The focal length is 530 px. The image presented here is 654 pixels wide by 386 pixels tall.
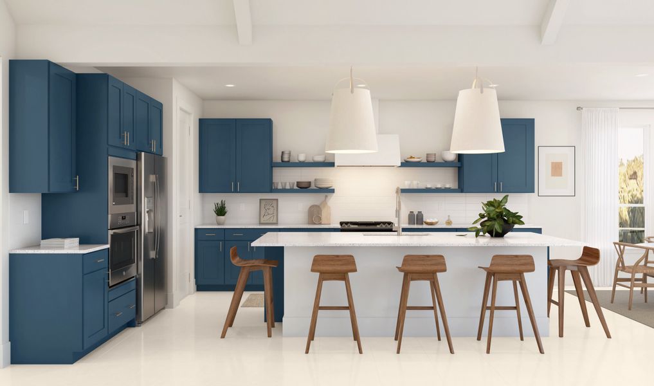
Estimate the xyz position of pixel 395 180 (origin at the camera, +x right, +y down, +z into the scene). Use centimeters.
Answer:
(106, -19, 824)

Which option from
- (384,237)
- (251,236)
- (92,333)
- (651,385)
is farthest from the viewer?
(251,236)

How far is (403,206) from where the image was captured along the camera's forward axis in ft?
27.0

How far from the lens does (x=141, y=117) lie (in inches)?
227

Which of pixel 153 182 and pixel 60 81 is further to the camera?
pixel 153 182

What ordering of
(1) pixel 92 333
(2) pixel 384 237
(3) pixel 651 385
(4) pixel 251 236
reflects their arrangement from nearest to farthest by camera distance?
(3) pixel 651 385 < (1) pixel 92 333 < (2) pixel 384 237 < (4) pixel 251 236

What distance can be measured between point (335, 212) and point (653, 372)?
4880 mm

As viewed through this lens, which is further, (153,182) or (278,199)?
(278,199)

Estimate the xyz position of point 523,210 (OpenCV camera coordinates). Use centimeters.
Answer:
(304, 26, 823)

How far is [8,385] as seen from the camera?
387 cm

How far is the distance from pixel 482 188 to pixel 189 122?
4.39 metres

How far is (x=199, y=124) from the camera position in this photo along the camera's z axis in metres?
7.89

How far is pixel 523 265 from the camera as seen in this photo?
4.71 m

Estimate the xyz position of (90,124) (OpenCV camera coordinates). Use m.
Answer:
(-2.16, -0.63, 4.85)

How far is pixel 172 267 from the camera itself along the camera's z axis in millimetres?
6559

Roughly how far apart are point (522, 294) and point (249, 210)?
14.6 ft

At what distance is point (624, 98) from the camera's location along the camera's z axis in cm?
802

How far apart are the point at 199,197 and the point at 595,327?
5.48m

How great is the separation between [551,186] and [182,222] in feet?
18.3

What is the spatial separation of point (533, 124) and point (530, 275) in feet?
11.3

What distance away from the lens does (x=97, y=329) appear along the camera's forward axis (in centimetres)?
466

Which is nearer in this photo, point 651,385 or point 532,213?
point 651,385

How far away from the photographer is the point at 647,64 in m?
4.93
